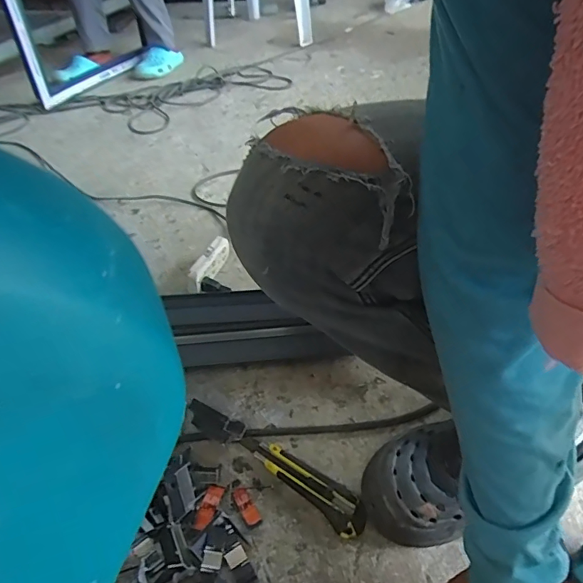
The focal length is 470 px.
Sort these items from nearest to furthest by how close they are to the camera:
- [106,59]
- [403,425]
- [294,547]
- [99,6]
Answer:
[294,547] → [403,425] → [106,59] → [99,6]

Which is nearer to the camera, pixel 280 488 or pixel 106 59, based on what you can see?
pixel 280 488

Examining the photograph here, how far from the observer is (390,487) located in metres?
0.490

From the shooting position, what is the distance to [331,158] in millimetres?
297

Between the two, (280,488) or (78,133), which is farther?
(78,133)

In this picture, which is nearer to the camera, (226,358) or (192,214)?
(226,358)

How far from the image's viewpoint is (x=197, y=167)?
1.175 m

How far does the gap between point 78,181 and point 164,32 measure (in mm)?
1081

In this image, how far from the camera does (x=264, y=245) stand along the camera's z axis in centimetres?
31.0

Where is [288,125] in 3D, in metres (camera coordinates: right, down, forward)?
(-0.002, -0.116, 0.328)

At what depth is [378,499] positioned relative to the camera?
1.620ft

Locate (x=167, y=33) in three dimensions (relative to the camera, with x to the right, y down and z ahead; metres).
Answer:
(-0.498, -1.032, 1.883)

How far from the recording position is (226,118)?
1.400 m

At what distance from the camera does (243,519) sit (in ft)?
1.734

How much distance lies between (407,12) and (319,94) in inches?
33.13

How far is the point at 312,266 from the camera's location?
313mm

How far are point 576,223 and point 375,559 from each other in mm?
458

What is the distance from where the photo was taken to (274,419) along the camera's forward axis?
24.51 inches

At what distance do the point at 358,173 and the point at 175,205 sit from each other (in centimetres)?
80.3

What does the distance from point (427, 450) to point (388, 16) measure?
1961 mm

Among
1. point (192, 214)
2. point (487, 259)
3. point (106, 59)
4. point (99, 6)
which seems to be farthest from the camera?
point (99, 6)

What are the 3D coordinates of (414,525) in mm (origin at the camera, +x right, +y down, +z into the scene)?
(122, 233, 468)

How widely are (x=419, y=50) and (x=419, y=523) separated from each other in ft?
5.108
